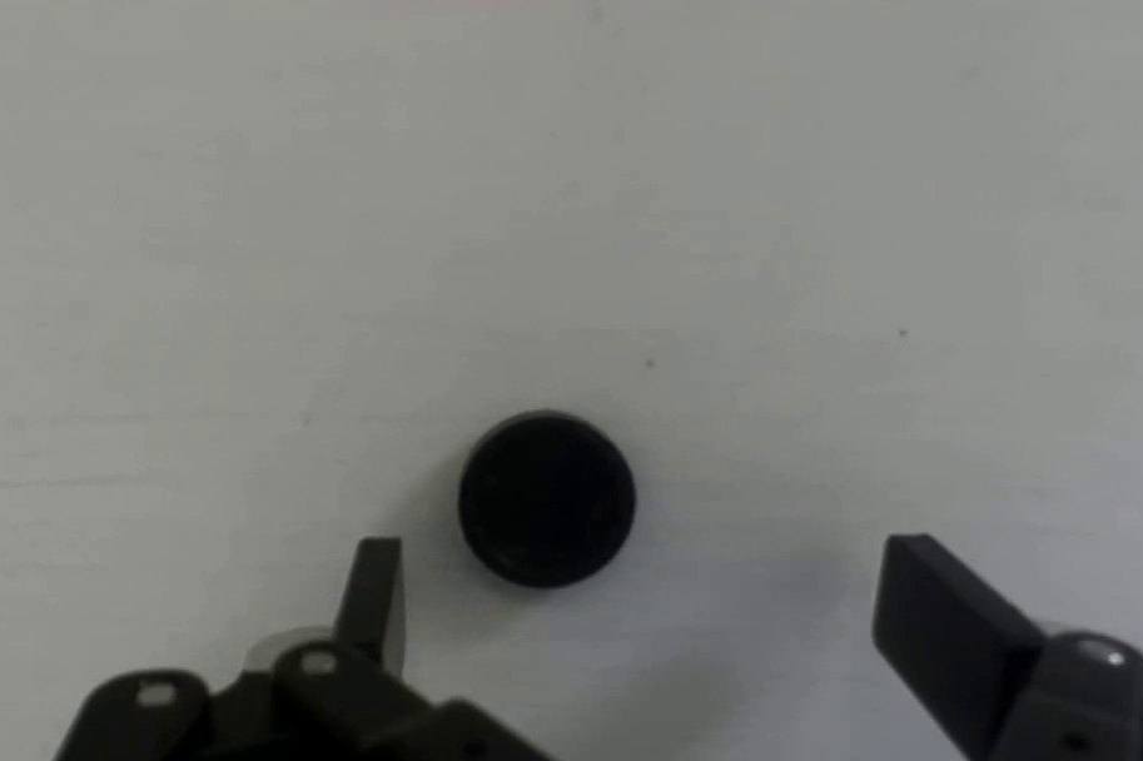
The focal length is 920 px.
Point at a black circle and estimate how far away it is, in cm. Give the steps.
Location: (545, 490)
Endpoints: (482, 438), (607, 563)
Apparent span = √((607 − 482)² + (563 − 438)²) = 177 px
Physical span ≈ 3.2 cm
Depth = focal length × physical span / apparent span = 920 × 3.2 / 177 = 16.6 cm
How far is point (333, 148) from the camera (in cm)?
15.4
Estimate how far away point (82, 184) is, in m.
0.153
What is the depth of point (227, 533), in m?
0.167
